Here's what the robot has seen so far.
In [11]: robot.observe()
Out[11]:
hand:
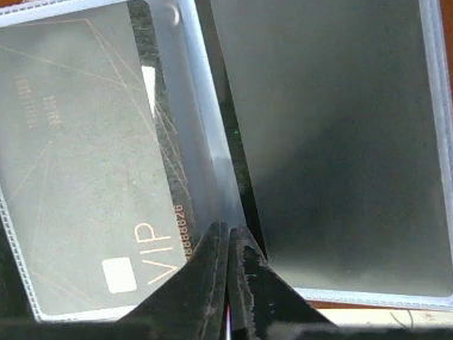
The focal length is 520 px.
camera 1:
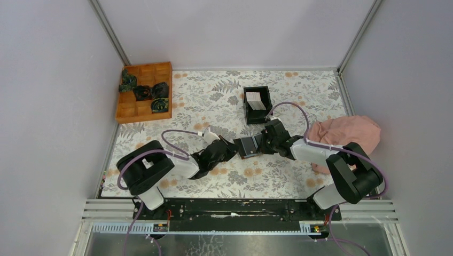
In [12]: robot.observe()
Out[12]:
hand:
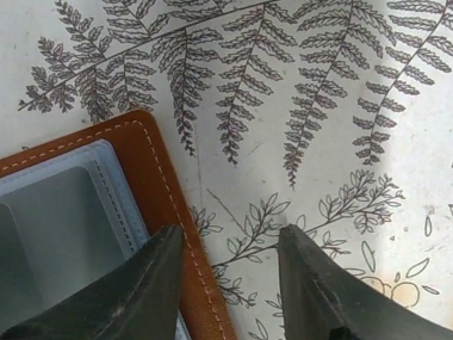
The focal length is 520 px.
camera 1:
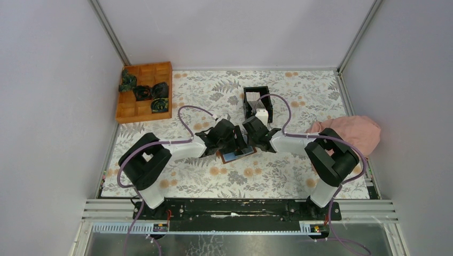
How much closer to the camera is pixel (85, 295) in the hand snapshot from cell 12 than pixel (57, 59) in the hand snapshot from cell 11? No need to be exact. 2 inches
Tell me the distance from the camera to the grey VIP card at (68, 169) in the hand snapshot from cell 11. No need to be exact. Roughly 6 inches
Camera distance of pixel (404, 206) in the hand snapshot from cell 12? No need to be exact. Roughly 6 inches
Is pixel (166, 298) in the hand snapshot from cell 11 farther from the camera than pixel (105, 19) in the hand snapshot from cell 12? No
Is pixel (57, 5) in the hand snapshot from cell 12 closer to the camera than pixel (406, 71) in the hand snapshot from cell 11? No
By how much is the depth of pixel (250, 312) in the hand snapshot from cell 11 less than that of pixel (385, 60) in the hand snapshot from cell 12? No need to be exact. 2 inches
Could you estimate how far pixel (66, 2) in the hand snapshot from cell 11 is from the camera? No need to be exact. Roughly 5 inches
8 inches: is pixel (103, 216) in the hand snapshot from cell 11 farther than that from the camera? No
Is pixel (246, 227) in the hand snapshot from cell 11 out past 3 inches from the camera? Yes
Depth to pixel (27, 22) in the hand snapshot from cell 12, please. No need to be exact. Roughly 6 inches
